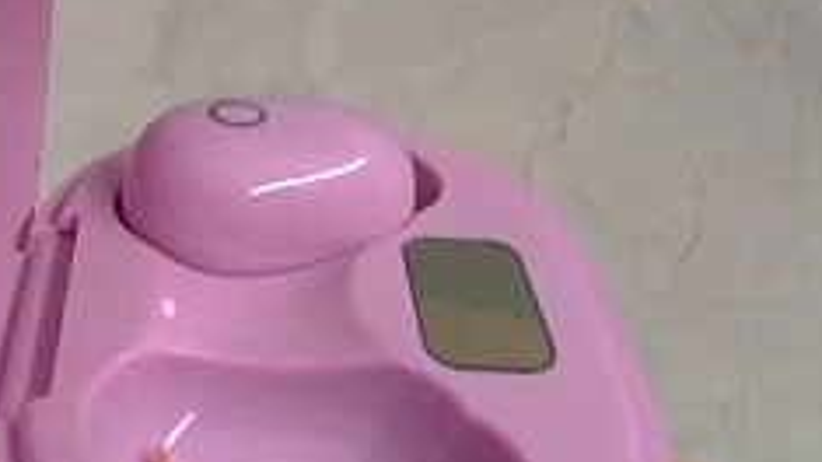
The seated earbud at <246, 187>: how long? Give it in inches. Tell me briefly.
Estimated 0.8 in.
